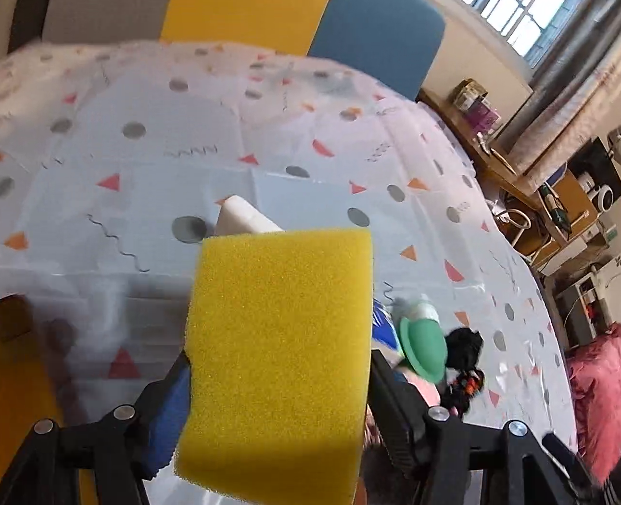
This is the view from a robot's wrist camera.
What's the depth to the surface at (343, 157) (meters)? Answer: Roughly 0.427 m from the viewpoint.
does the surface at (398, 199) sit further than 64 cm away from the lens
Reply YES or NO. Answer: NO.
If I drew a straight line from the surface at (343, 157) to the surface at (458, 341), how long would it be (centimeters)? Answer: Close to 29.8 cm.
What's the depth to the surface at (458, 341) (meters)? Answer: Approximately 0.283 m.
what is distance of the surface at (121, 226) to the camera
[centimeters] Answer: It's about 22.0 cm away.
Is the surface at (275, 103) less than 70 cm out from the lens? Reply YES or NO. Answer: YES.
